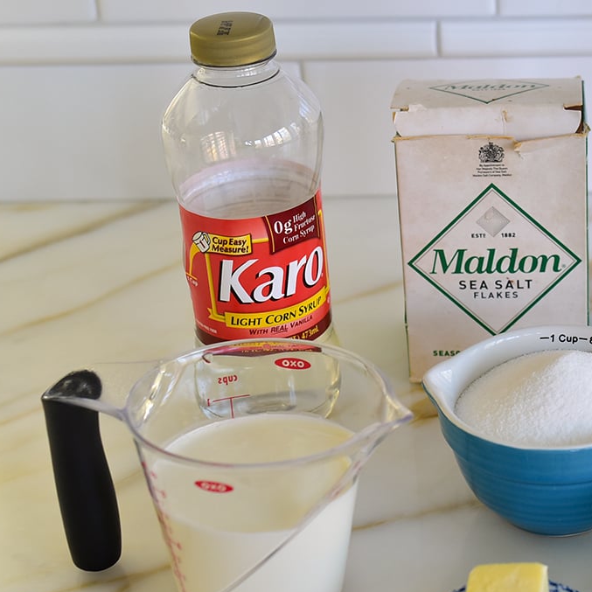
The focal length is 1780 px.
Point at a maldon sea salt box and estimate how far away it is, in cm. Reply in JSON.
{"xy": [490, 210], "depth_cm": 88.7}
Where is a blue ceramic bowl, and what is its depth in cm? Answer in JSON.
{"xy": [553, 470], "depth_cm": 76.5}
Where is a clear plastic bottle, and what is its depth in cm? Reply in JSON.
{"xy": [250, 186], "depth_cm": 90.6}
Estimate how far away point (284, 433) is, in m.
0.791
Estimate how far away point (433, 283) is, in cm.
90.7
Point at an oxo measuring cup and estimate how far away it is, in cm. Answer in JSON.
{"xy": [230, 469], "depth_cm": 72.0}
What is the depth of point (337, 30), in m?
1.062
